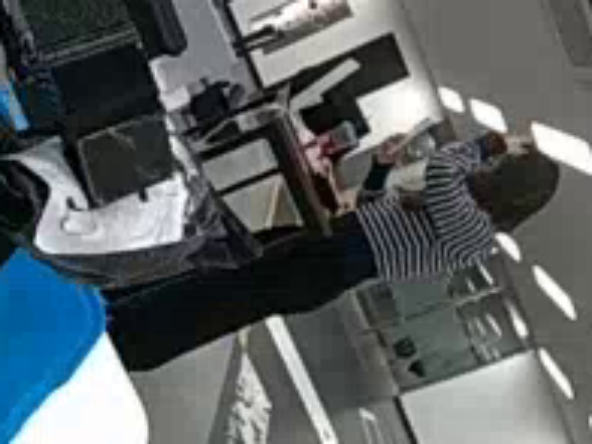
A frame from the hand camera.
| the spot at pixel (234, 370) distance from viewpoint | 143.4 in |
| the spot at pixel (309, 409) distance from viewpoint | 190.8 in |
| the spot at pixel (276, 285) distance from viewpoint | 78.7 in |
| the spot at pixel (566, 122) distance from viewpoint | 181.4 in |
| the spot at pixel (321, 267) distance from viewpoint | 78.1 in |
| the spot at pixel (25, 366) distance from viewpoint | 19.0 in |
